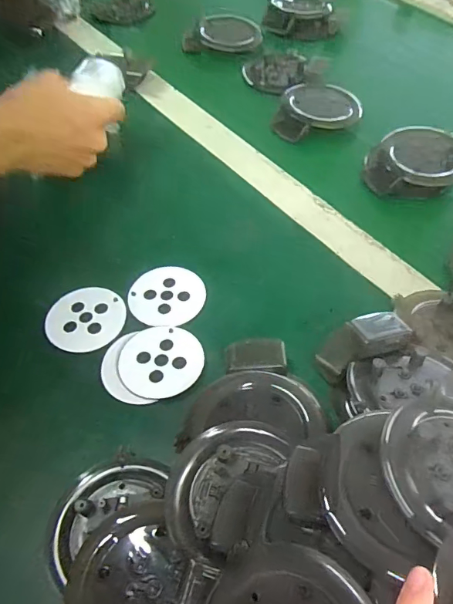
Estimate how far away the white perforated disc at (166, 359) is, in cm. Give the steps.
Endpoints: (117, 362), (205, 362)
Actual span ≈ 6.5 cm
Apparent span = 205 − 117 = 88 px
Focal length ≈ 450 px
Distance = focal length × actual span ÷ apparent span = 450 × 6.5 ÷ 88 = 33.2 cm
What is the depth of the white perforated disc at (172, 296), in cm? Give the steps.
Endpoints: (126, 296), (206, 296)
Actual span ≈ 6.6 cm
Apparent span = 206 − 126 = 80 px
Distance = focal length × actual span ÷ apparent span = 450 × 6.6 ÷ 80 = 37.1 cm
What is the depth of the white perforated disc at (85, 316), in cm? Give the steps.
Endpoints: (44, 319), (126, 319)
Actual span ≈ 6.5 cm
Apparent span = 126 − 44 = 82 px
Distance = focal length × actual span ÷ apparent span = 450 × 6.5 ÷ 82 = 35.7 cm
